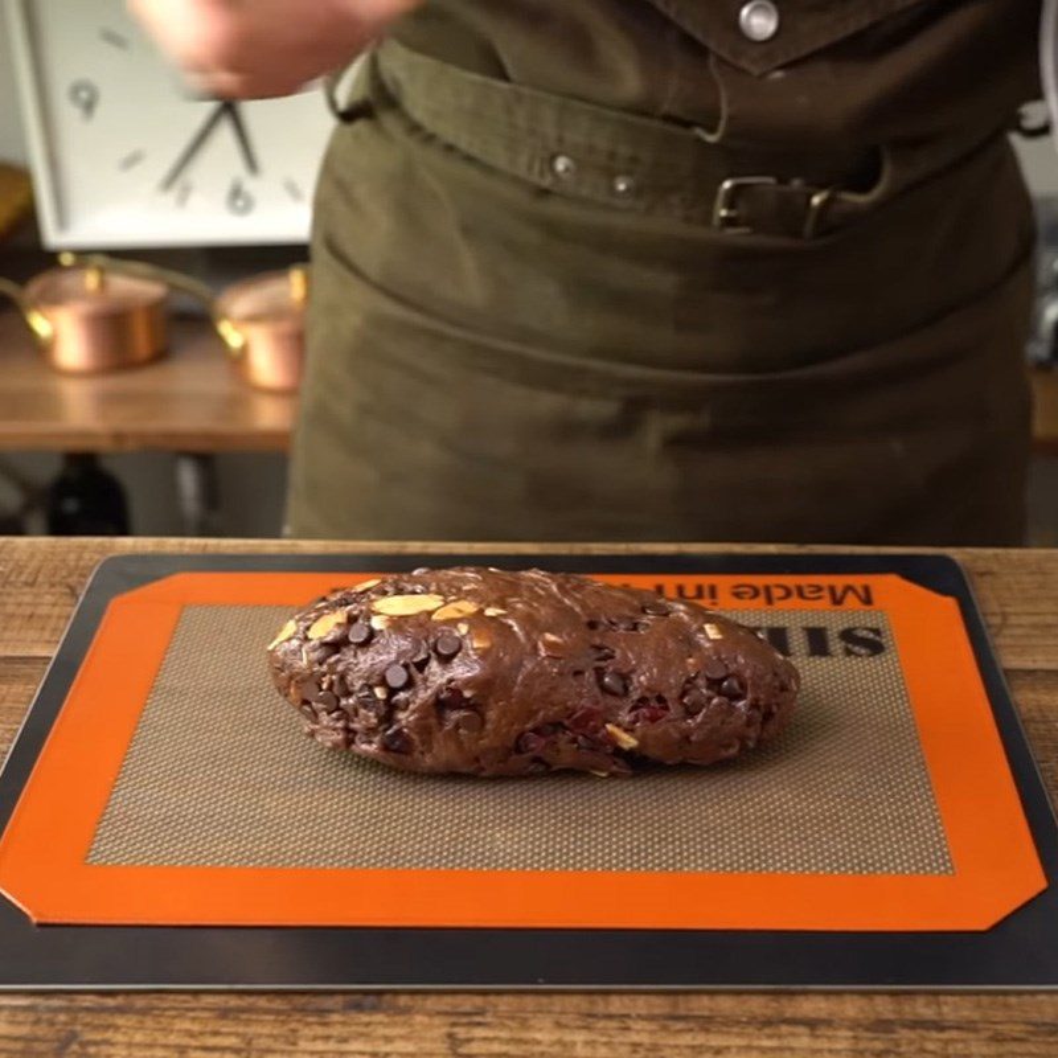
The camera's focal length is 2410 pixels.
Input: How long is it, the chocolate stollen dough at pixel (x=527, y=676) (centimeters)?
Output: 18.4 centimeters.
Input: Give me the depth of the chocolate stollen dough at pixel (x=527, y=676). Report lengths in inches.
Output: 32.7 inches.
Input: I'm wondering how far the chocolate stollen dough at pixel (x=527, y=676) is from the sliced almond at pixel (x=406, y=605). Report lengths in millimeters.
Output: 51 millimeters.
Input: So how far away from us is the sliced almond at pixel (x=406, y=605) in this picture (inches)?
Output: 33.3 inches.
